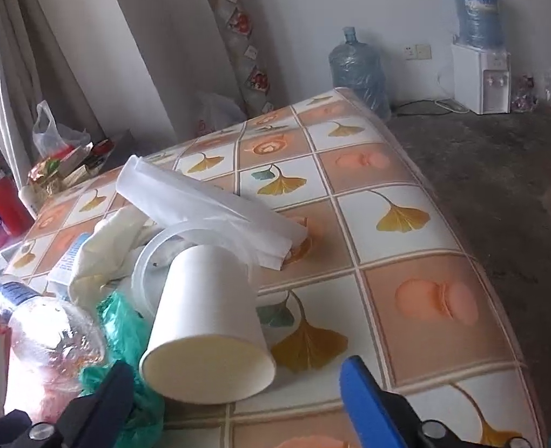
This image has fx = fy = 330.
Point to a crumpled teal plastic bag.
(144, 434)
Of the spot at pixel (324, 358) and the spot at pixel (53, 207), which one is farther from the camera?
the spot at pixel (53, 207)
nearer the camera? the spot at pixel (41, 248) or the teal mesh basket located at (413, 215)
I can't spot any teal mesh basket.
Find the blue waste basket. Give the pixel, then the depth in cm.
I can't tell, because I don't see any blue waste basket.
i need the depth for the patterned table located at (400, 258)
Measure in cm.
24.7 cm
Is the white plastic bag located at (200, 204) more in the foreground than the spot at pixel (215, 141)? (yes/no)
yes
